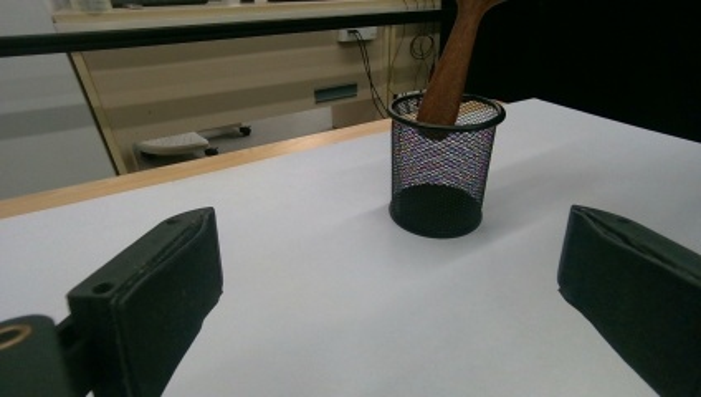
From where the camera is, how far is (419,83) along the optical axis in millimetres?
1740

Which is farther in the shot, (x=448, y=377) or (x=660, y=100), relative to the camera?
(x=660, y=100)

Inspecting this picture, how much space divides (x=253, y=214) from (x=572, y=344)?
0.263 meters

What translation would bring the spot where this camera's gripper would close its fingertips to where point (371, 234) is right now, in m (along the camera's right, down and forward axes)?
(0.007, 0.022, 0.190)

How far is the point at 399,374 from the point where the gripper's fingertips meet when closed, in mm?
121

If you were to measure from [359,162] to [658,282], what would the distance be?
1.198 ft

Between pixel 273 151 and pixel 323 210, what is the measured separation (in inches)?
7.86

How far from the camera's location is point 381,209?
1.104 ft

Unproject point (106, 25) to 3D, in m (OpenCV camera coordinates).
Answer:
(-0.719, -0.509, 1.047)

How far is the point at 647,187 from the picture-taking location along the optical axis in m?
0.360

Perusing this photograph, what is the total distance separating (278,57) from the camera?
1.377 m

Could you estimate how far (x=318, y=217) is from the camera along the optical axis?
0.328 m

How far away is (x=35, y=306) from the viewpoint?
24.1 centimetres

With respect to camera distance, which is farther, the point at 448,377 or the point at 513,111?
the point at 513,111

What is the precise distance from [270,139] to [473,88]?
3.810 ft

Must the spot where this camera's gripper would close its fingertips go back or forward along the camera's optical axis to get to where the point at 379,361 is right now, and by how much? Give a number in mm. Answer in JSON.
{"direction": "forward", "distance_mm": 88}

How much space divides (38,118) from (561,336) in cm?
141.2

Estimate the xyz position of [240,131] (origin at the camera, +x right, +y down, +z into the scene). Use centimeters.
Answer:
(-65.5, -39.8, 212.7)

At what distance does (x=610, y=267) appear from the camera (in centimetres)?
7.6

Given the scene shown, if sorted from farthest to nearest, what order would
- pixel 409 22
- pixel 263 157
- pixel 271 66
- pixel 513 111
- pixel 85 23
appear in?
pixel 271 66
pixel 409 22
pixel 85 23
pixel 513 111
pixel 263 157

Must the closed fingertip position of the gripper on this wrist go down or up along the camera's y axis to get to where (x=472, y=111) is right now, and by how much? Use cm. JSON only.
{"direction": "up", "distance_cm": 8.1}

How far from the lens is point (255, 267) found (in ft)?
0.890

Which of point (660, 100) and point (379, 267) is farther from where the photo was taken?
point (660, 100)

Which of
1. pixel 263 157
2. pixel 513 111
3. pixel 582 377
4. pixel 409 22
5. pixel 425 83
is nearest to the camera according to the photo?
pixel 582 377

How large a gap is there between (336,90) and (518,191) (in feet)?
4.297

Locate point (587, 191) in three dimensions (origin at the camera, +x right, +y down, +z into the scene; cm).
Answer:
(23.8, -0.8, 35.8)

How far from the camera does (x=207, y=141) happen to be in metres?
1.857
